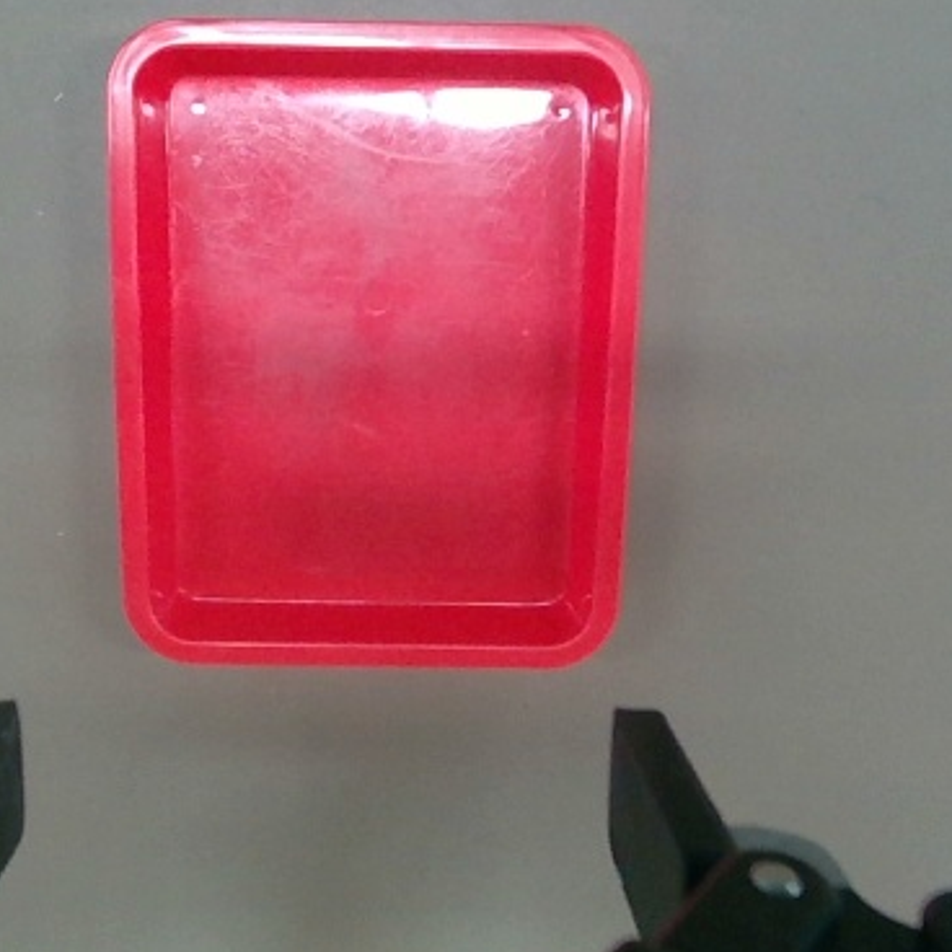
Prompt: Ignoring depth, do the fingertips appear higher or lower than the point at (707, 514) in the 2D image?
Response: Lower.

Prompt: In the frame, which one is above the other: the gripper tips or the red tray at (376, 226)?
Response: The red tray at (376, 226).

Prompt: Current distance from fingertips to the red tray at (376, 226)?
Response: 15.1 in.

